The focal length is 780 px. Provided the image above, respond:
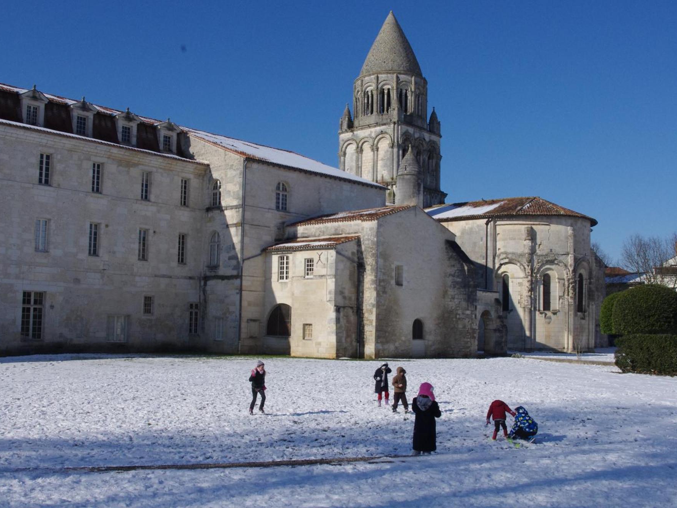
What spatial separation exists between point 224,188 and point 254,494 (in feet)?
99.4

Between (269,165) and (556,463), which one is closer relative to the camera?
(556,463)

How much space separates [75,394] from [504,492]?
13.1 meters

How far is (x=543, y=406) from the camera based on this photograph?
825 inches

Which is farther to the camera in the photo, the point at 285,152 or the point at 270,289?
the point at 285,152

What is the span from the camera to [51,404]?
1878 cm

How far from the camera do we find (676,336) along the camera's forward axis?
3013cm

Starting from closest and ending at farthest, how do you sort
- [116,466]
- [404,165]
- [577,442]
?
[116,466], [577,442], [404,165]

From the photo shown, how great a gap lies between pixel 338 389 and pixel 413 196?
1338 inches

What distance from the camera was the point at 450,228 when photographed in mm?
53356

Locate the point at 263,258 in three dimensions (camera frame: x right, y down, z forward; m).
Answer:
(-3.81, 0.20, 39.65)

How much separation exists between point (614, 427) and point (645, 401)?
16.7 ft

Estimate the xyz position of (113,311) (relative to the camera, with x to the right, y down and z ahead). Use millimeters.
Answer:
(-10726, 2745, 36851)

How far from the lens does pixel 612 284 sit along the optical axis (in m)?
70.5

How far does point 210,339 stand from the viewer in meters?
39.6

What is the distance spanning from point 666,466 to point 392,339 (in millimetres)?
24867

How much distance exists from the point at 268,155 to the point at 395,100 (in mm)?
30753

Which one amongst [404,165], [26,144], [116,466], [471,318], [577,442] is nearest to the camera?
[116,466]

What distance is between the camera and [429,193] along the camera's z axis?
7463 centimetres

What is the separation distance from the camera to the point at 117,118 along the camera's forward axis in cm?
3918

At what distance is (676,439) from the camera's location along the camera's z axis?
16.5 meters

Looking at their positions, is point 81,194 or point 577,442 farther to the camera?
point 81,194

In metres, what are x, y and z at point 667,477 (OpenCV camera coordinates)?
(5.31, 3.61, 12.67)
